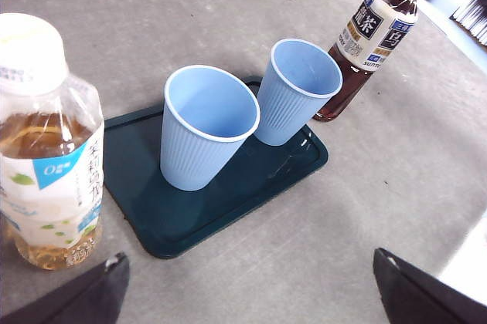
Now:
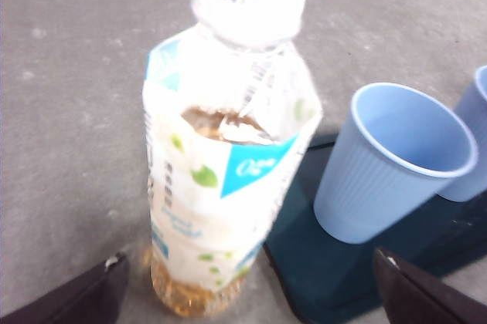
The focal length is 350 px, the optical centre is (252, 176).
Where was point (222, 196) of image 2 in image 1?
[40, 188]
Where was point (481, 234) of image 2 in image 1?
[291, 168]
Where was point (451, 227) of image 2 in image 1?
[269, 166]
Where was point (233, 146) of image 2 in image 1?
[33, 160]
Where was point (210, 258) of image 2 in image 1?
[52, 226]
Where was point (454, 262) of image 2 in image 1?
[269, 193]
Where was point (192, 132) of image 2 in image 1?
[1, 156]
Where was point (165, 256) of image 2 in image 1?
[18, 230]
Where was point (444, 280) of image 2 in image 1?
[261, 206]
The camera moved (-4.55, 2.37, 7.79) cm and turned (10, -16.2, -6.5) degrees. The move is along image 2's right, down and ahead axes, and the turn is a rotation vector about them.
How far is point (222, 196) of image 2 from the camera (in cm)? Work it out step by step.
Match in image 1: (40, 188)
Lens distortion: small
Corrected for the turn = (40, 188) rotated by (-10, 16.2, 6.5) degrees = (153, 229)
Parallax in x = 153 - 222 = -69 px
Pixels from centre = 153 - 252 = -99 px
Depth = (focal length * move right - pixels from centre * move ahead) / parallax = (350 * (-4.55) - (-99) * 7.79) / (-69) = (-1592.5 - (-771.21)) / (-69) = -821.29 / (-69) = 11.9 cm
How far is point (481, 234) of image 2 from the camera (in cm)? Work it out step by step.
Match in image 1: (291, 168)
Lens distortion: small
Corrected for the turn = (291, 168) rotated by (-10, 16.2, 6.5) degrees = (396, 242)
Parallax in x = 396 - 481 = -85 px
Pixels from centre = 396 - 252 = 144 px
Depth = (focal length * move right - pixels from centre * move ahead) / parallax = (350 * (-4.55) - 144 * 7.79) / (-85) = (-1592.5 - 1121.76) / (-85) = -2714.26 / (-85) = 31.9 cm
